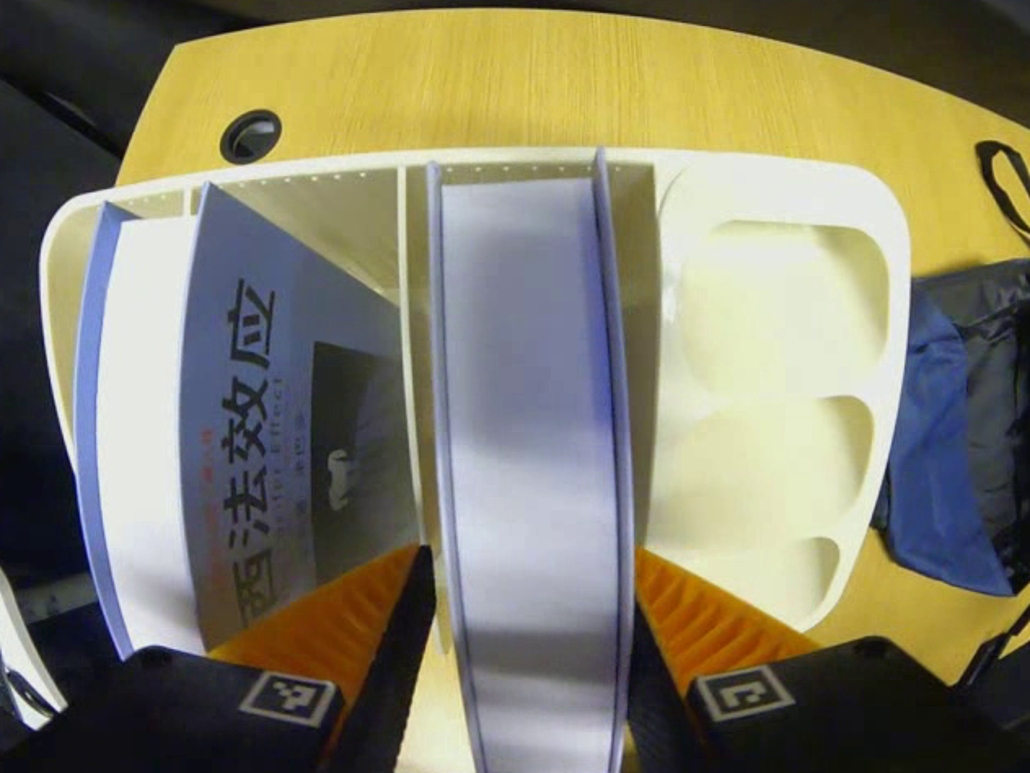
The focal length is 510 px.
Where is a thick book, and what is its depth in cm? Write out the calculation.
Position in the image: (532, 460)
Edge pixels: (435, 477), (631, 466)
Span in pixels = √((631 - 435)² + (477 - 466)²) = 196 px
True span ≈ 4.0 cm
Distance from the camera = focal length · true span / span in pixels = 510 · 4.0 / 196 = 10.4 cm
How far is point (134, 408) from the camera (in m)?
0.089
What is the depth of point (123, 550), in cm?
8.2
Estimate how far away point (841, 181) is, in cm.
14.1
